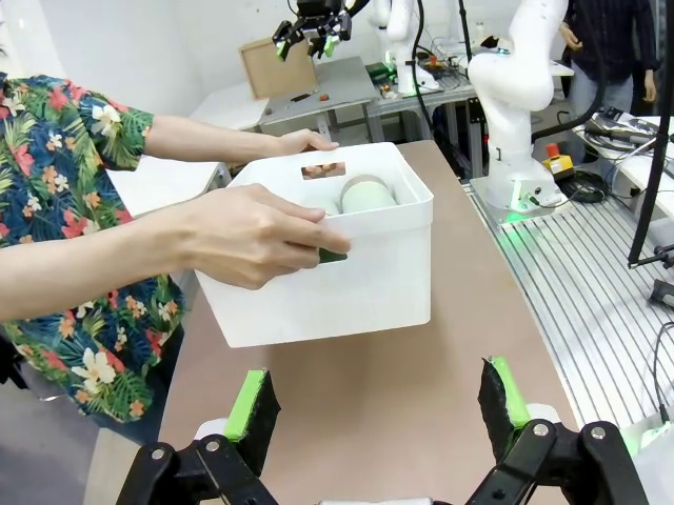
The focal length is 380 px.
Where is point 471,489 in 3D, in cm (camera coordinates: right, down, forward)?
(15.6, 27.1, 37.3)

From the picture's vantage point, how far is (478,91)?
0.851m

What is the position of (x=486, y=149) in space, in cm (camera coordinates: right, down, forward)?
(103.0, -76.7, 246.6)

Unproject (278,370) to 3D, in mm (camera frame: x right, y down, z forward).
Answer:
(-94, 174, 573)

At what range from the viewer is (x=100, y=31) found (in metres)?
1.637

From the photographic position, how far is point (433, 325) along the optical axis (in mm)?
574

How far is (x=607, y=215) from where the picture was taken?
2.829 feet

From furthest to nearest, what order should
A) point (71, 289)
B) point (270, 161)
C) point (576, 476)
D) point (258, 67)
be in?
point (258, 67), point (270, 161), point (71, 289), point (576, 476)

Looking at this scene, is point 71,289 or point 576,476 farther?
point 71,289

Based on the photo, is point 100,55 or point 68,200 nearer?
point 68,200

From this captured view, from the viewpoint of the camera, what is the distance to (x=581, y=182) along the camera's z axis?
3.225 feet

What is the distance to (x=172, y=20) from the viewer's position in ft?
8.505

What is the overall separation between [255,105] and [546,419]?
257.8 centimetres

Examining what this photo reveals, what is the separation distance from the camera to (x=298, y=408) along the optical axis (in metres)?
0.514

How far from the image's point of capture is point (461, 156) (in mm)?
2448

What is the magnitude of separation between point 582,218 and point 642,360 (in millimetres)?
460

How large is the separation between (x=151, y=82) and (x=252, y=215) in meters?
2.605

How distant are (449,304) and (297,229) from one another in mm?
379

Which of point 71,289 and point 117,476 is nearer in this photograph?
point 71,289

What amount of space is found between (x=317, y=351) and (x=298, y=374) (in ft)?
0.156

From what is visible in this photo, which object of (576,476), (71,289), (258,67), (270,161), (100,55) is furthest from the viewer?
(258,67)

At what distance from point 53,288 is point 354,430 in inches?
15.58

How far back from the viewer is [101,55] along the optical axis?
1.668 meters
